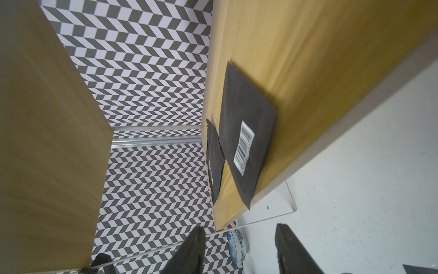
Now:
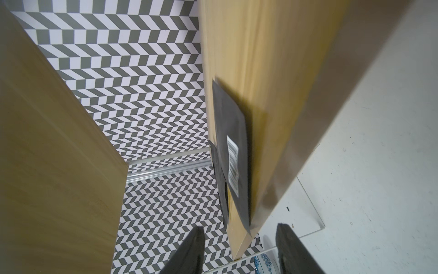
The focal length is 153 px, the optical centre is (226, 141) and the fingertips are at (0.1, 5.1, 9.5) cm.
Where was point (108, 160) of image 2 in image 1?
[95, 123]
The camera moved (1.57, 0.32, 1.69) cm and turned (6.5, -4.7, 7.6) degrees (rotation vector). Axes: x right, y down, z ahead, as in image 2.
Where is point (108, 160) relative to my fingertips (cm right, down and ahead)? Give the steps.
Match in image 1: (95, 123)
Lens distortion: small
Without the rotation = (95, 123) rotated by (-6.5, 4.7, -7.6) degrees = (115, 157)
Parallax in x = 115 - 108 = 7 px, too small to triangulate
Depth: about 24.8 cm
Right of the camera: about -19.3 cm
Down from the camera: about 2.8 cm
Offset = (right, down, depth) - fingertips = (-19.3, 2.8, 24.8) - (0.1, 5.1, 9.5) = (-19.4, -2.3, 15.3) cm
Between the fingers? no
